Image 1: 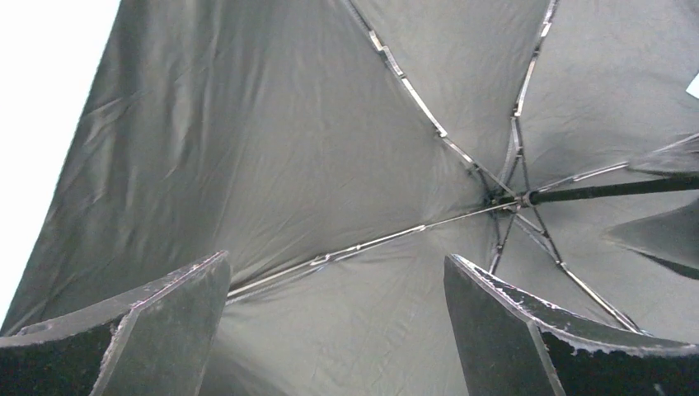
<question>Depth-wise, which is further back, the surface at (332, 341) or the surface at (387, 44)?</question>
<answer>Looks like the surface at (387, 44).</answer>
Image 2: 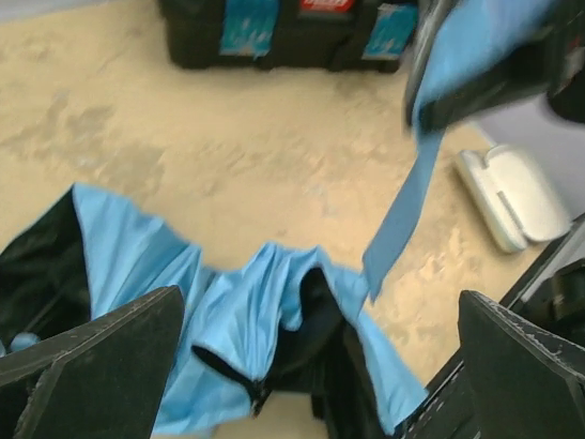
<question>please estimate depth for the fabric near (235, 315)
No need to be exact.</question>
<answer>I'd estimate 0.35 m.</answer>
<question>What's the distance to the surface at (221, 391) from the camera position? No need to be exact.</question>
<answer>The surface at (221, 391) sits about 0.38 m away.</answer>
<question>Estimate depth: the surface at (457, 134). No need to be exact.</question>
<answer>About 0.78 m.</answer>
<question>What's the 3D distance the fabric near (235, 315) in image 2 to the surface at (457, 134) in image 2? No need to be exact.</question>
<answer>Around 0.59 m, point to point.</answer>
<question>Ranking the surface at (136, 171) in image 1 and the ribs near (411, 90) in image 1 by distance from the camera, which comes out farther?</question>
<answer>That's the ribs near (411, 90) in image 1.</answer>
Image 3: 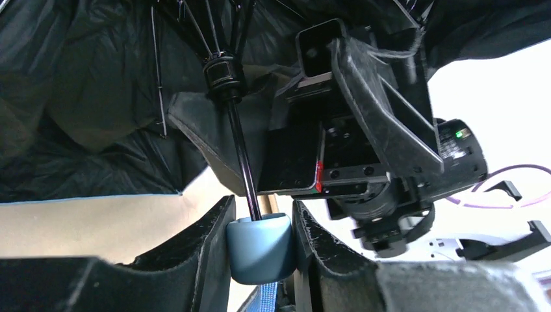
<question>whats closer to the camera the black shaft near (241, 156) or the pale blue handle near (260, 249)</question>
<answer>The pale blue handle is closer.</answer>
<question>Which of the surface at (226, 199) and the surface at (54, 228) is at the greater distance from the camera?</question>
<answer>The surface at (54, 228).</answer>
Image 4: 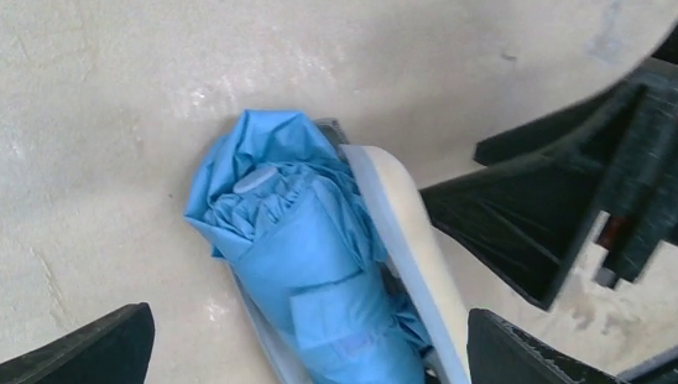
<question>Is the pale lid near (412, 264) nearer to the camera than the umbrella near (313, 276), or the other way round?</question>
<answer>The pale lid, it seems.</answer>
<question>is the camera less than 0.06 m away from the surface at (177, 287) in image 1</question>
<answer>No.</answer>
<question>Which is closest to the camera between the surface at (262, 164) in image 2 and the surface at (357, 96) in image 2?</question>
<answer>The surface at (262, 164) in image 2 sits closer.</answer>
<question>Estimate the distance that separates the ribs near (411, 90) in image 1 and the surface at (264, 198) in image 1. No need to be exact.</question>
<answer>My estimate is 0.22 m.</answer>
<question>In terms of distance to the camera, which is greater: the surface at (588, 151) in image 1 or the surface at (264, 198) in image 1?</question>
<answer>Probably the surface at (588, 151) in image 1.</answer>
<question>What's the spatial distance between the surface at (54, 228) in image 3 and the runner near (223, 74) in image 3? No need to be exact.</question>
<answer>That's roughly 0.28 m.</answer>
